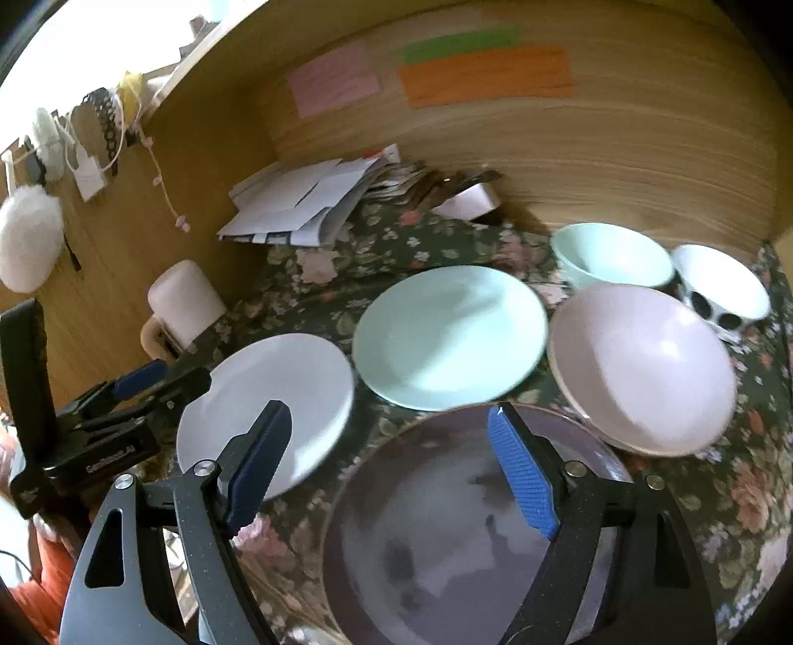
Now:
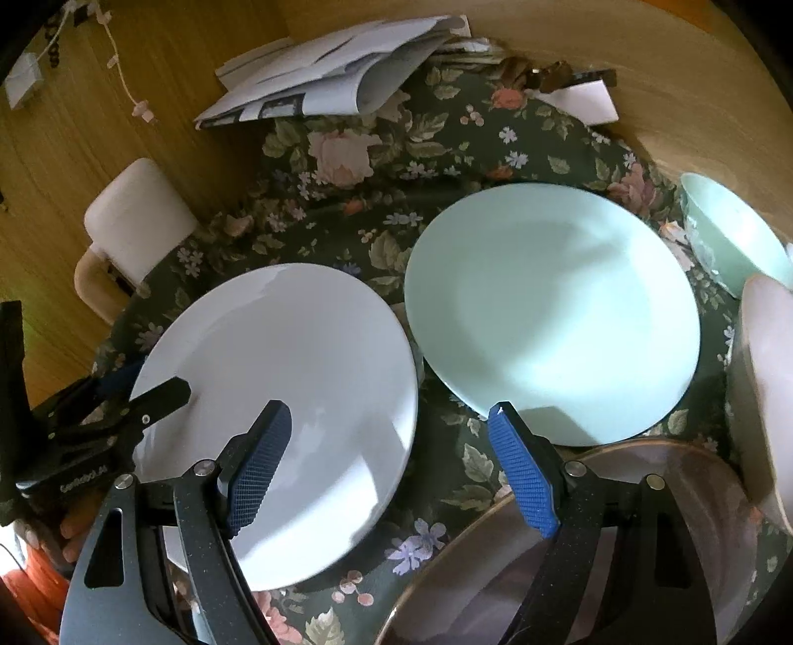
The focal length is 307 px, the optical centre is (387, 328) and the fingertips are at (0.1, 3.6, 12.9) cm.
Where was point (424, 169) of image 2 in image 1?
[367, 270]
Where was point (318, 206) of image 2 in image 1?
[305, 297]
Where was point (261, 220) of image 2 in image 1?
[268, 306]
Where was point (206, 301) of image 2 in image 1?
[233, 358]
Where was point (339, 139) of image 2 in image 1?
[315, 254]
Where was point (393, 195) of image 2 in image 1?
[352, 287]
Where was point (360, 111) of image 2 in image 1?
[322, 243]
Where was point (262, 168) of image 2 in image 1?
[267, 271]
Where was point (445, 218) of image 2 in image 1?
[382, 298]
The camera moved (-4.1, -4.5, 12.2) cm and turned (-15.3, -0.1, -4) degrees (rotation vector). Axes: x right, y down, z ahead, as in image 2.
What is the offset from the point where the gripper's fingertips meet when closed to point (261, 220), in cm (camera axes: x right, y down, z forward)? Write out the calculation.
Match in image 1: (268, 306)
Lens distortion: too large to triangulate
Estimated depth ≈ 26.0 cm
Right of the camera ≈ -12.0 cm
Down from the camera ≈ -10.2 cm
Offset = (right, down, depth) - fingertips = (-12.0, -10.2, 26.0) - (0.1, 3.6, 12.9) = (-12.1, -13.8, 13.1) cm
Between the fingers? no
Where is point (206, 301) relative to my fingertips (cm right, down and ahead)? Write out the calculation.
Match in image 1: (233, 358)
Lens distortion: too large to triangulate
Estimated depth ≈ 19.6 cm
Right of the camera ≈ -13.3 cm
Down from the camera ≈ -2.0 cm
Offset = (right, down, depth) - fingertips = (-13.3, -2.0, 19.6) - (0.1, 3.6, 12.9) = (-13.4, -5.6, 6.7) cm
Between the fingers? no
